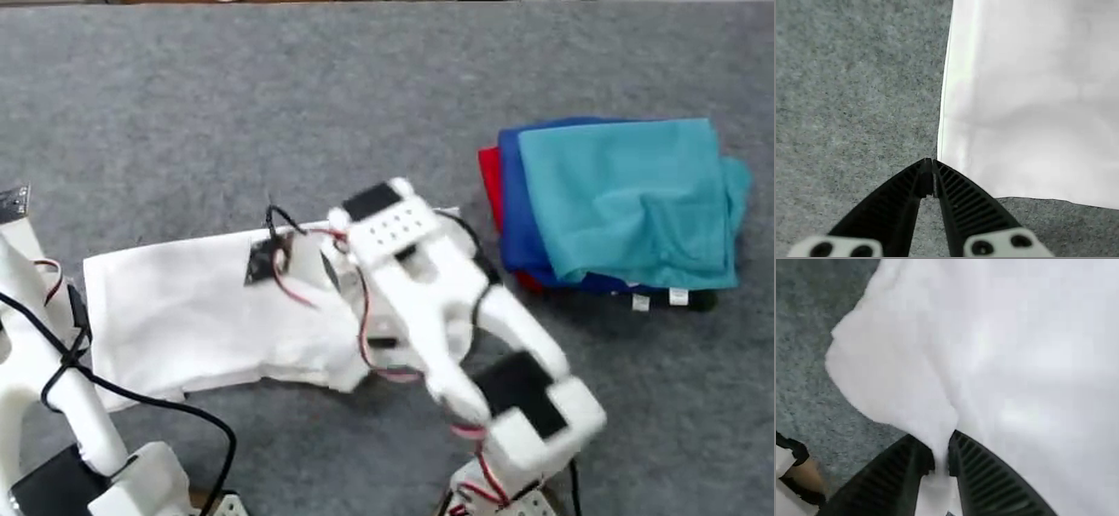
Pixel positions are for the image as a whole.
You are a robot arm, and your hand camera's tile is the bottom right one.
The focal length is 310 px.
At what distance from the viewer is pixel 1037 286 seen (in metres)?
0.116

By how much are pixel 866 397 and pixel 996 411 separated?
6.0cm

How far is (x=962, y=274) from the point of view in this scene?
118mm

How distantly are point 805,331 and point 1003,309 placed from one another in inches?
3.67

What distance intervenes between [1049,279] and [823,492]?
0.201m

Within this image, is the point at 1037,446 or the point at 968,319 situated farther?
the point at 1037,446

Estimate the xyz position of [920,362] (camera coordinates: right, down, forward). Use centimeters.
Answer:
(-1.2, -1.1, 13.8)

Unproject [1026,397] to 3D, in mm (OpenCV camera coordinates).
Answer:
(35, 5, 138)

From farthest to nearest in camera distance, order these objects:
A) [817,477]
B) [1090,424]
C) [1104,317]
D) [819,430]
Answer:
[817,477]
[819,430]
[1090,424]
[1104,317]

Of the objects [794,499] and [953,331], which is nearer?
[953,331]

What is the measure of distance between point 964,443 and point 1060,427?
49mm

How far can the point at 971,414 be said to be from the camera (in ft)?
0.474

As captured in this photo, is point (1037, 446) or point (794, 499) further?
point (794, 499)

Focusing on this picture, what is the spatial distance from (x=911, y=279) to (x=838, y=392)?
0.251 ft

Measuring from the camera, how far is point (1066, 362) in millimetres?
128

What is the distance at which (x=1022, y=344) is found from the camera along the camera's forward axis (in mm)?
128

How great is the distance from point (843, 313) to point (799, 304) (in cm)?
2.1

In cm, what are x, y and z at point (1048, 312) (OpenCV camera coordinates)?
(3.9, -2.9, 12.0)

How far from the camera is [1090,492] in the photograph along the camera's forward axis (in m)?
0.155

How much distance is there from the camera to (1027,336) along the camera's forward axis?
0.413 ft

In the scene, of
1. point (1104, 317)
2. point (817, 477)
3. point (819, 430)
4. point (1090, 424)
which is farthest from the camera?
point (817, 477)

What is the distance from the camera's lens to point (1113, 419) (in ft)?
0.449

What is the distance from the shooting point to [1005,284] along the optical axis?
0.118m
